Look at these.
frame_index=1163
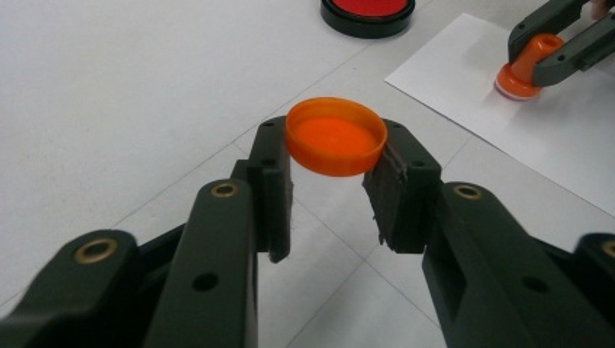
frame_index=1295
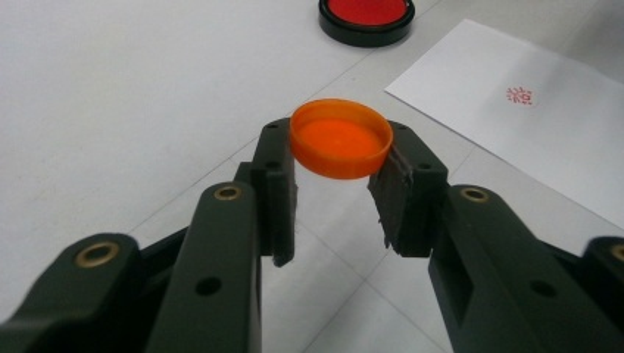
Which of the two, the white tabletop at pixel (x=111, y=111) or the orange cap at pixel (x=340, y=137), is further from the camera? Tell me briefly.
Probably the white tabletop.
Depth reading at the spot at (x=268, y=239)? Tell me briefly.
Estimated at 0.075 metres.
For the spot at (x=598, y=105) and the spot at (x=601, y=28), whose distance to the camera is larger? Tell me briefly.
The more distant is the spot at (x=601, y=28).
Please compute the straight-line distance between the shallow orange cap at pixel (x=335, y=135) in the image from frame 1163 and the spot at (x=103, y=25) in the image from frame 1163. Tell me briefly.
approx 0.229 metres
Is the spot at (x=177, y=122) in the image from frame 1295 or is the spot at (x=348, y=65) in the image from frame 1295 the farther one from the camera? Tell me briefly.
The spot at (x=348, y=65) in the image from frame 1295 is further away.
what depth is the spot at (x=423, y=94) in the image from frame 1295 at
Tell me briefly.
Roughly 0.196 metres from the viewpoint.
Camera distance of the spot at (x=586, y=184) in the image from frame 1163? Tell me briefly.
Close to 0.162 metres.
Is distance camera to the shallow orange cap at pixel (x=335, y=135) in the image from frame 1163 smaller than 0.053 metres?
Nope
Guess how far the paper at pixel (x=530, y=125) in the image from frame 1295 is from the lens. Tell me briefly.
Its depth is about 0.184 metres.
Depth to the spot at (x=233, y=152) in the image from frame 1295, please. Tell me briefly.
The camera is 0.172 metres from the spot at (x=233, y=152) in the image from frame 1295.
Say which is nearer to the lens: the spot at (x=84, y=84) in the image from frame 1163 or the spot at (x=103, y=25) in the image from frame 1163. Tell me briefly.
The spot at (x=84, y=84) in the image from frame 1163 is in front.
